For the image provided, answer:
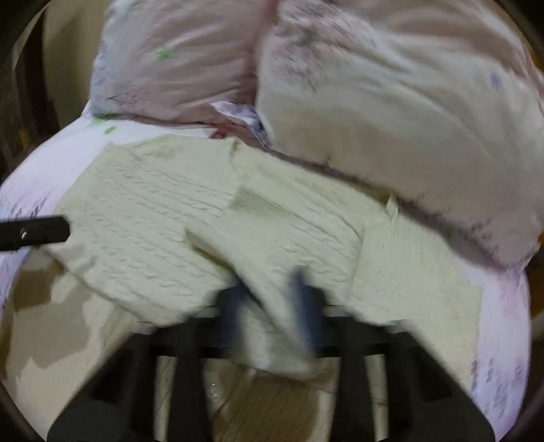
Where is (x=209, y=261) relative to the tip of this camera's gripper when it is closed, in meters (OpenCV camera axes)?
(-0.043, -0.009, 0.008)

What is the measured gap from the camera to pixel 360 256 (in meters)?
0.16

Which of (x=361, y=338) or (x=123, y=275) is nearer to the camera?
(x=361, y=338)

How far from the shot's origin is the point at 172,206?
0.544ft

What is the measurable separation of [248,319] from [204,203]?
105mm

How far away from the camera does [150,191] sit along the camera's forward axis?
0.17 meters

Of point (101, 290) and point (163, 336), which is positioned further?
point (101, 290)

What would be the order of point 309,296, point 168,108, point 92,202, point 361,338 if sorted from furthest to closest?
point 168,108
point 92,202
point 309,296
point 361,338

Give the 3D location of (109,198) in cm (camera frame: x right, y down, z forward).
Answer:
(-15.9, -2.3, 15.9)

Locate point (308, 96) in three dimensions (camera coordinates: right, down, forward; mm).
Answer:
(36, -123, 175)

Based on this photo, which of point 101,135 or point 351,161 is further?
point 101,135

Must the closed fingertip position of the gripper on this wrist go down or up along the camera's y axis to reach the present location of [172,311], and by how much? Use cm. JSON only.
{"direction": "down", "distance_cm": 1.9}

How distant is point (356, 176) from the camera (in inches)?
8.35

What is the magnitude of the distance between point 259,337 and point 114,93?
0.41 metres

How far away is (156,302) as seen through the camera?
0.367 feet

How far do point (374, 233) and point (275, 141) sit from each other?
14.8 cm

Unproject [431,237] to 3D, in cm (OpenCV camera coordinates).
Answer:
(18.6, 1.8, 19.1)

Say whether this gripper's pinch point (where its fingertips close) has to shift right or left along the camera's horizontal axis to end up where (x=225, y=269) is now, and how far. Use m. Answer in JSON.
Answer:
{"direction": "left", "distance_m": 0.031}

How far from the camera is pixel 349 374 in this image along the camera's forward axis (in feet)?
0.15

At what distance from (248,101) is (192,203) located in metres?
0.19

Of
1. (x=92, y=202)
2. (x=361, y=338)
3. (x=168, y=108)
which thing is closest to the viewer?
(x=361, y=338)

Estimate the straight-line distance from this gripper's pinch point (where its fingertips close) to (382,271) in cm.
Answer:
9.6

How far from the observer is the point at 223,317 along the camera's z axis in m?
0.08

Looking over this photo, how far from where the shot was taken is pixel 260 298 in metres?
0.11

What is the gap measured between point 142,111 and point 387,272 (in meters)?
0.39

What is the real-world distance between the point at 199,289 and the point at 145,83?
290 mm

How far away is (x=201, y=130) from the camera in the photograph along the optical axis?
0.27 meters
